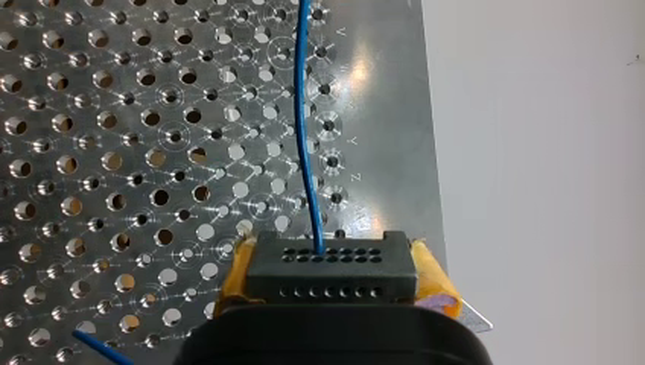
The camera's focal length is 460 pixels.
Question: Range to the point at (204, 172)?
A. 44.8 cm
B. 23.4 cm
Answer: B

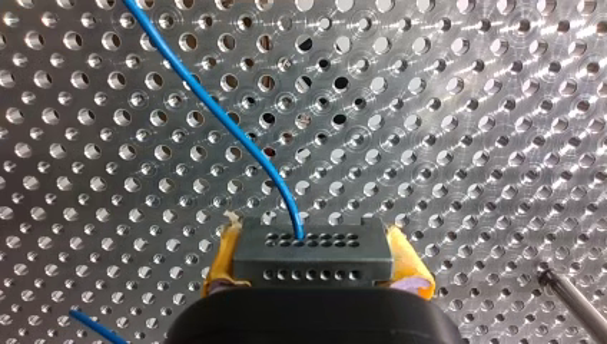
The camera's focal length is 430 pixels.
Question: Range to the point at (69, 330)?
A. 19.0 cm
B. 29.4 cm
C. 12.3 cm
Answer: B

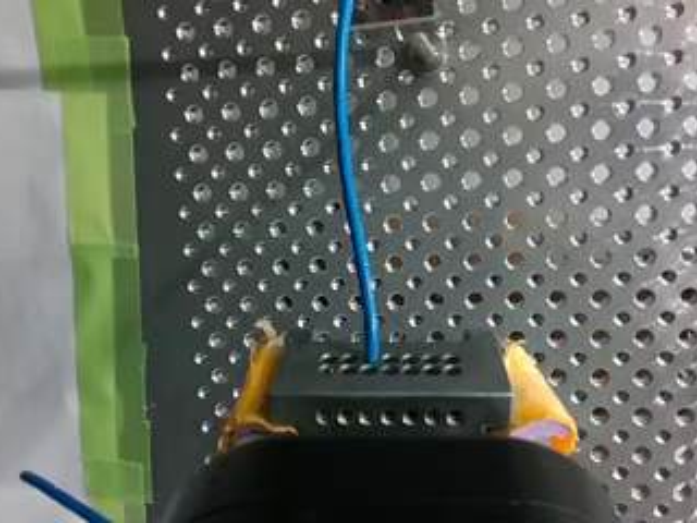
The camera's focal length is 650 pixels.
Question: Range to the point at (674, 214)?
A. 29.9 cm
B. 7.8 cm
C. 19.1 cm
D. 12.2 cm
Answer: A

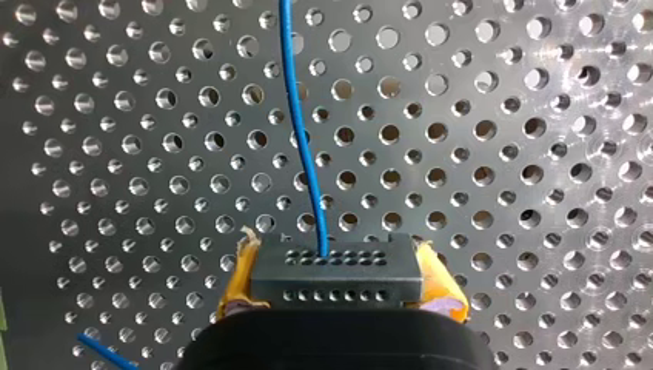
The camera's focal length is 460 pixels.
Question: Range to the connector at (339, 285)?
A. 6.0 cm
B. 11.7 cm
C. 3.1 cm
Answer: B

